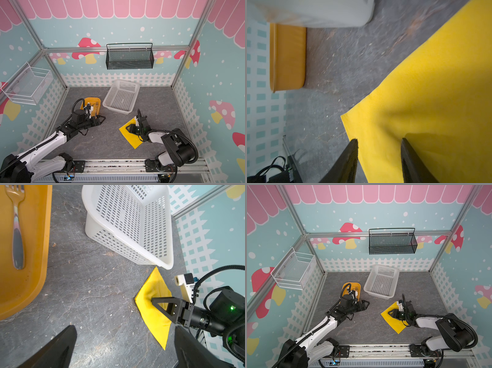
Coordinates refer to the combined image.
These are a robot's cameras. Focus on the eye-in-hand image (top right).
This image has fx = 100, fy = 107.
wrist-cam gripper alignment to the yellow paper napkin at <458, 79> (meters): right by 0.054, up by 0.061
